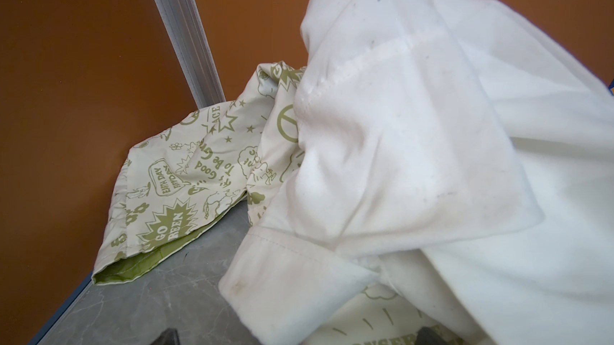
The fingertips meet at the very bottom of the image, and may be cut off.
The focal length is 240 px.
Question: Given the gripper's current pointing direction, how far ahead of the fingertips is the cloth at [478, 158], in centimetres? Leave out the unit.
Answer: 3.6

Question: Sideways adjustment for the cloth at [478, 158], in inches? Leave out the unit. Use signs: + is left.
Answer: -3.0

